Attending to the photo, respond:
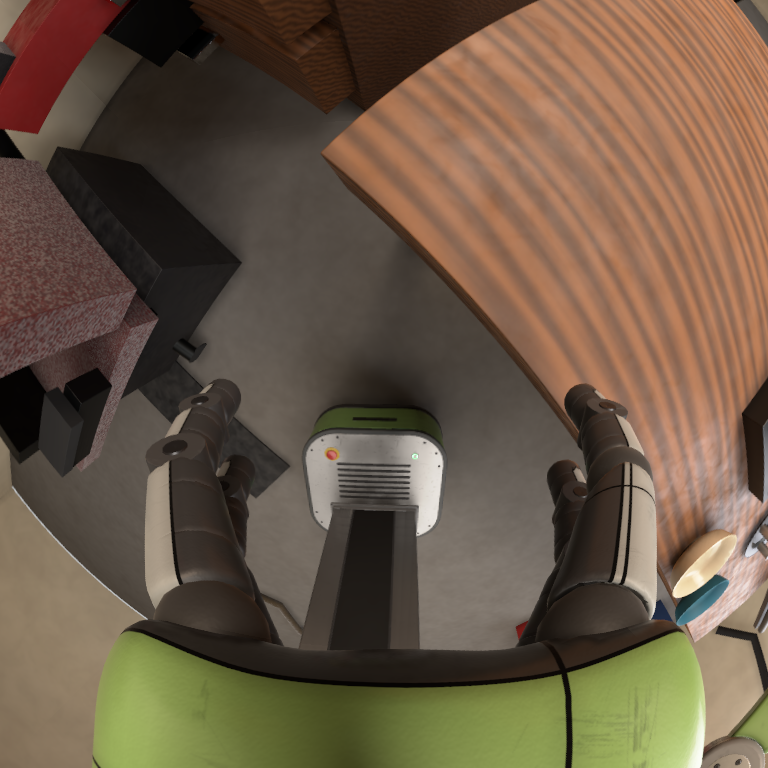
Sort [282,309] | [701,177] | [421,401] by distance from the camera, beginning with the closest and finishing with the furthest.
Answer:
1. [701,177]
2. [282,309]
3. [421,401]

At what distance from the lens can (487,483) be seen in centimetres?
132.3

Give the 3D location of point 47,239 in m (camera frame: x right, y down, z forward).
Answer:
(-0.632, -0.271, 0.360)

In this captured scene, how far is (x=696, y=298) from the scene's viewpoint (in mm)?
231

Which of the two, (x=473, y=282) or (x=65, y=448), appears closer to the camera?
(x=473, y=282)

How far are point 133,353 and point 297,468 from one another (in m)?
0.851

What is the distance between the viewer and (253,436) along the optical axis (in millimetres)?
1281

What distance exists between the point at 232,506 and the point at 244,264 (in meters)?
1.141

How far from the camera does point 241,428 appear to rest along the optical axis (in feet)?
4.171

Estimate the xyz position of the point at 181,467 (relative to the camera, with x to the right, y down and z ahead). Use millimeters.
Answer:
(-46, 19, 65)

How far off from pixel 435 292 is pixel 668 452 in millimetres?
880

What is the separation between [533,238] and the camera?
0.758 ft

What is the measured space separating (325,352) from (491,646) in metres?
2.407

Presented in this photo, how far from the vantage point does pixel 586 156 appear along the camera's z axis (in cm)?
20.0

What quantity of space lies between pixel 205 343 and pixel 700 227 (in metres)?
1.379

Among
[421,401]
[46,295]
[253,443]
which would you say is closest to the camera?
[46,295]

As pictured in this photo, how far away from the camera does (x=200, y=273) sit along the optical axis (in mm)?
836

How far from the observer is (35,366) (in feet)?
1.981

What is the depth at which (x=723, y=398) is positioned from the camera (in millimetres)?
265

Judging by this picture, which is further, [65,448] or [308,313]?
[308,313]

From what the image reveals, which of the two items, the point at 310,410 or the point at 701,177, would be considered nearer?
the point at 701,177

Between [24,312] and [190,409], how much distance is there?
1.614 ft

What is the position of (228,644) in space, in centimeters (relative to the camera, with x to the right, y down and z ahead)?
(-1.9, 3.1, 2.9)
